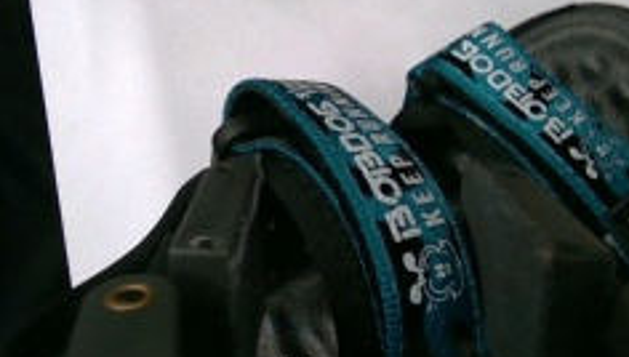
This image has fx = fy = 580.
From the viewpoint of this photo, point 521,107 is 0.106 m away.
Along the optical axis, point 566,73 lies beyond point 451,105 by 0.035 m.
The distance between the camera and point 145,86 comes out to 0.212 m.
From the viewpoint of this photo, point 177,46 is 0.215 m away.
Going straight from point 177,46 to point 566,73 covers 0.138 m.
Point 521,107 and point 398,43 sit about 0.095 m from each other.
